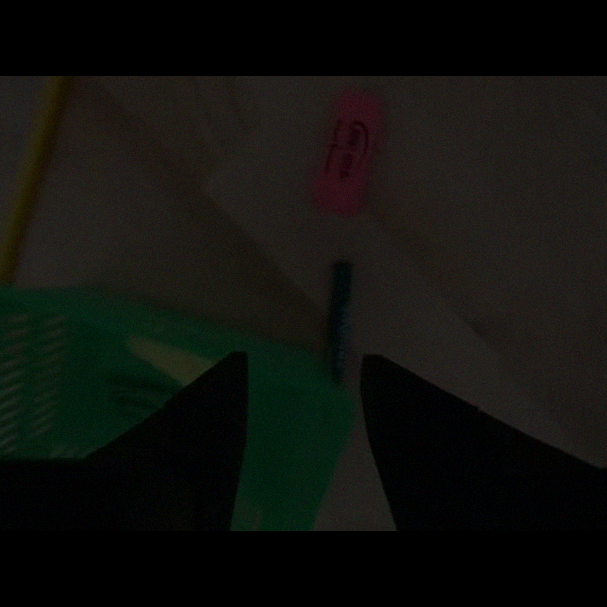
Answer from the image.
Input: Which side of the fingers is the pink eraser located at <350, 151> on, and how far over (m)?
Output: Looks like 0.02 m to the right.
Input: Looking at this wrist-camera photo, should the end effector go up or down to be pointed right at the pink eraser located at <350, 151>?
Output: In the picture, up.
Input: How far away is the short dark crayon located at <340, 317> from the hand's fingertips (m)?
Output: 0.11 m.
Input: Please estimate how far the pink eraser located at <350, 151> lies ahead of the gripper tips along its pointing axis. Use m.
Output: Still 0.11 m.
